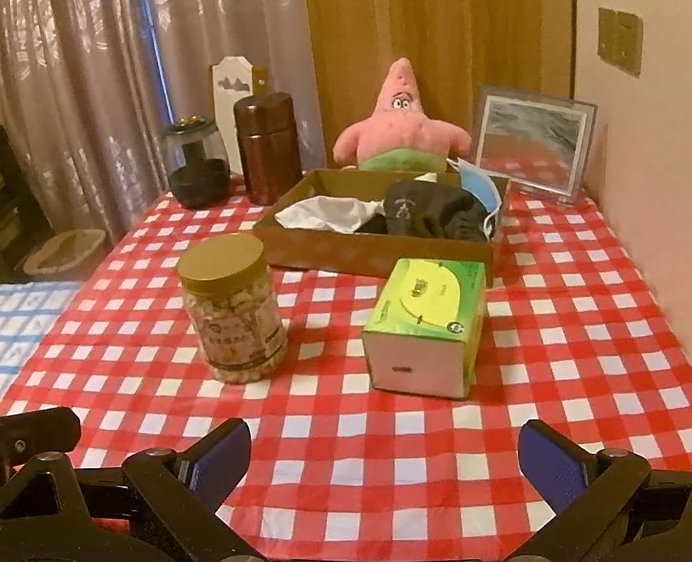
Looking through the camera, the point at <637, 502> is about 0.074 meters away.
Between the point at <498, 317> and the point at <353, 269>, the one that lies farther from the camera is the point at <353, 269>.
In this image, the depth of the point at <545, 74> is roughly 0.839 meters.
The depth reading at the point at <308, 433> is 0.452 meters.
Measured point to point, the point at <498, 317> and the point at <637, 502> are 0.495 meters apart.
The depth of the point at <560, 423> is 0.412 meters.
